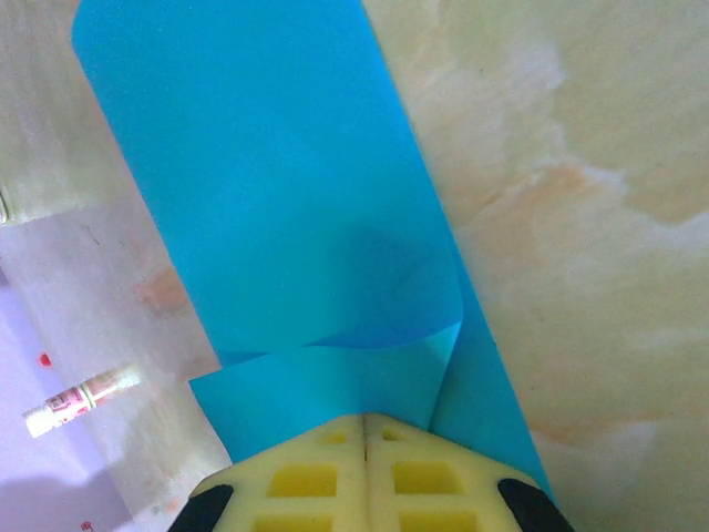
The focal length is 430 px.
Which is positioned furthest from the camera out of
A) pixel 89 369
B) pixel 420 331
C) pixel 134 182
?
pixel 89 369

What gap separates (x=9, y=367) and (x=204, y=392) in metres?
0.647

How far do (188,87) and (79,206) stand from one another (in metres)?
0.133

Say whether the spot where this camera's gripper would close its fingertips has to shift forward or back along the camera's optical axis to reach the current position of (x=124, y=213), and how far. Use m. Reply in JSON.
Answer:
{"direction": "forward", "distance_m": 0.061}

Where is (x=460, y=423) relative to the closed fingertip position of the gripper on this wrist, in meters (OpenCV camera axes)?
(0.016, -0.009, -0.019)

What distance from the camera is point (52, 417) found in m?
0.404

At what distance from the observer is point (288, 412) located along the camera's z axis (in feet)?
0.385

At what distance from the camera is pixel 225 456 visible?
177 millimetres

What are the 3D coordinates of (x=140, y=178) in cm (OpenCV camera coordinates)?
(-6.7, -2.7, 13.1)

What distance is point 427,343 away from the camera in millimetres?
73

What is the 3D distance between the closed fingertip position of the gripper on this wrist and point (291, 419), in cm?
3.2

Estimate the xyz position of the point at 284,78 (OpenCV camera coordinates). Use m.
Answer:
(-0.013, -0.032, 0.073)

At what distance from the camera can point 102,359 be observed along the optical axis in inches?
11.48

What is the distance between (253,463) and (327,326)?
0.031 metres

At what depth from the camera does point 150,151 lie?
0.390 feet

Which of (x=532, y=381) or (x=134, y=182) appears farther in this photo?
(x=134, y=182)

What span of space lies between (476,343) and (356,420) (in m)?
0.034

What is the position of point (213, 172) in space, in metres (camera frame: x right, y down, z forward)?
(-0.034, -0.022, 0.100)

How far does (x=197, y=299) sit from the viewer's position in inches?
5.33

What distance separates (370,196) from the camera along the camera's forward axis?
0.228 ft

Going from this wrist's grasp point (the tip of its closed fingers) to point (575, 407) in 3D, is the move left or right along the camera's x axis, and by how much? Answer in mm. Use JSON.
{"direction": "right", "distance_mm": 28}

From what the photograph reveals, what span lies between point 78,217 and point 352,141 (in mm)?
186

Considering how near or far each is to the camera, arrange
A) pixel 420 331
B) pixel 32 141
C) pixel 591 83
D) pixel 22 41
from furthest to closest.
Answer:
pixel 32 141 → pixel 22 41 → pixel 420 331 → pixel 591 83

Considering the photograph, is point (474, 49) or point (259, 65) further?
point (259, 65)

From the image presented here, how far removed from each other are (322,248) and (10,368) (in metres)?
0.739

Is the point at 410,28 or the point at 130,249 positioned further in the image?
the point at 130,249

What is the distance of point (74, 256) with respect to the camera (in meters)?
0.236
